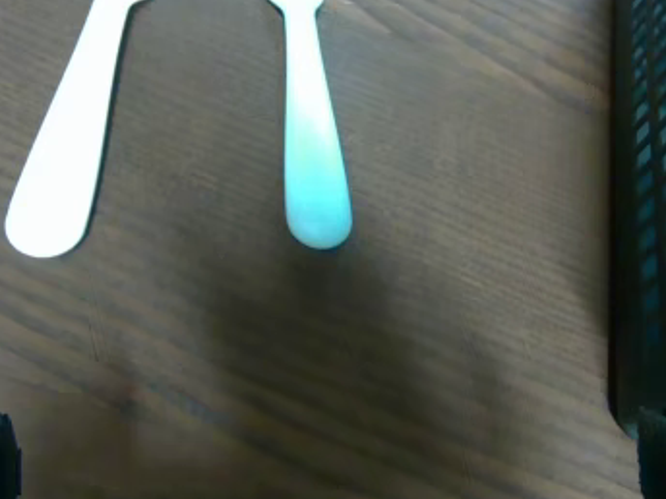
How far forward is the fork at <55, 192>, measured from the fingertips along where the gripper points? (Unit: millimeters) Answer in JSON.

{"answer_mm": 108}

Sideways, where's the fork at <55, 192> compared to the fingertips? (Unit: millimeters) Answer in JSON. Use signs: + is right.

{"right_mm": -89}

